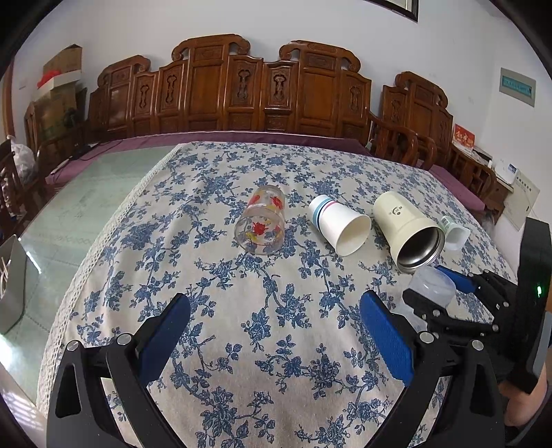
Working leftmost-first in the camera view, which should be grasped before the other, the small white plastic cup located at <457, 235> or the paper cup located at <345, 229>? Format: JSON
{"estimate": "the paper cup"}
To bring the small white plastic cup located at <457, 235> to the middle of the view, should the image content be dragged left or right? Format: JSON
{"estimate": "left"}
